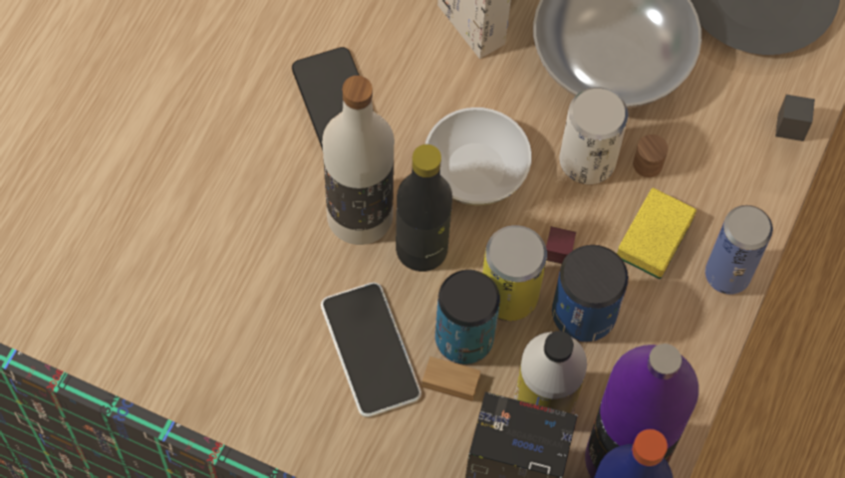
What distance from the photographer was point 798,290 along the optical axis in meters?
3.08

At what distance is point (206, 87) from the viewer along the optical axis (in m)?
2.21

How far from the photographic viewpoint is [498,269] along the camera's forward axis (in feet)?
6.53

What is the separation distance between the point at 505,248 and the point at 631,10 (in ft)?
1.36

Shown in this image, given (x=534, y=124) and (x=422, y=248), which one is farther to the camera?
(x=534, y=124)

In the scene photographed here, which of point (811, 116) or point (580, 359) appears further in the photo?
point (811, 116)

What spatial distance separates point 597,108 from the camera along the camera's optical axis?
81.56 inches

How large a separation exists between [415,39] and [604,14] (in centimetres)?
23.1

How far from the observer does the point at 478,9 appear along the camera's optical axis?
2.15m

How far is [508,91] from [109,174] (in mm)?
478

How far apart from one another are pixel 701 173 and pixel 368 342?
1.448 feet

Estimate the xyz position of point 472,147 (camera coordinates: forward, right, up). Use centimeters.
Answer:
(218.0, 5.9, 10.6)

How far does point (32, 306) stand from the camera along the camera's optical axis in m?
2.09

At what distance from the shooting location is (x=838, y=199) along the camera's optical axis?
3149mm

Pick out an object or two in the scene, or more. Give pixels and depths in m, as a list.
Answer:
- bottle (644, 401): 1.786 m

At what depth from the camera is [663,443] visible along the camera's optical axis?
1.73 metres

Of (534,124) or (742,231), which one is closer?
(742,231)

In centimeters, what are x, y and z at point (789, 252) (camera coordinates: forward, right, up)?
(310.7, 61.0, -2.2)
